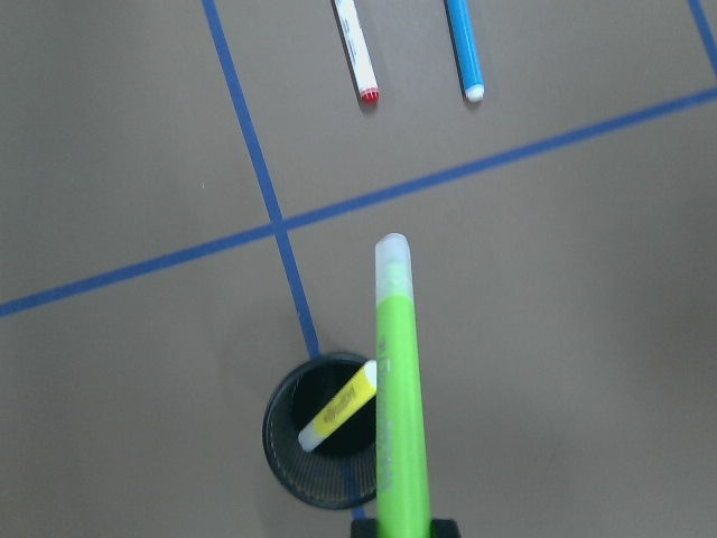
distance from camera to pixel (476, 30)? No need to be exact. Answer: 44 centimetres
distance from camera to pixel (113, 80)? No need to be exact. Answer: 43 centimetres
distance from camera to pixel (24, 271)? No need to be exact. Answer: 42 centimetres
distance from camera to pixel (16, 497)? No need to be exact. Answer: 40 centimetres
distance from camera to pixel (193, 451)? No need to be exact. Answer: 40 centimetres
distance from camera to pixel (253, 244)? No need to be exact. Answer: 42 centimetres
